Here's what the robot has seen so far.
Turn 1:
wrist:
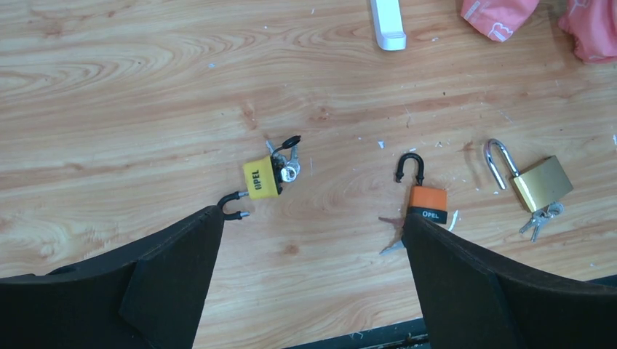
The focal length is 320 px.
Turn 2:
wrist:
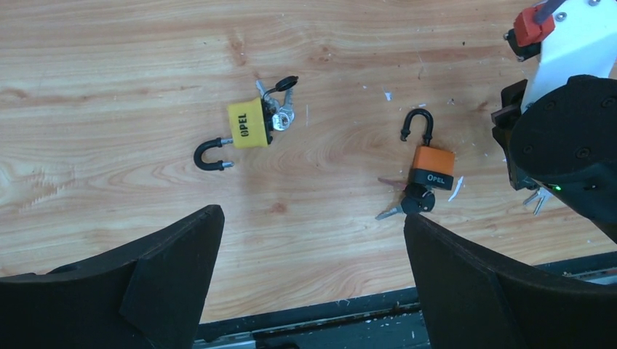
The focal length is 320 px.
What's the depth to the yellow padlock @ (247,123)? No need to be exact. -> around 12 in
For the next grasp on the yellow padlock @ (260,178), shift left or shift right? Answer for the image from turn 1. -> left
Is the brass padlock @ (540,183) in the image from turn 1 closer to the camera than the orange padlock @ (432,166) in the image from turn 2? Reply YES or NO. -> NO
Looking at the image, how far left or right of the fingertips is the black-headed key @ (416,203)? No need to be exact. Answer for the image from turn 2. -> right by 4 in
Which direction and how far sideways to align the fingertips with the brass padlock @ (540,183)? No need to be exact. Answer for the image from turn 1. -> right by 11 in
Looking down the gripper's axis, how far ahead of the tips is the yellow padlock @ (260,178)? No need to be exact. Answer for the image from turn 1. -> around 6 in
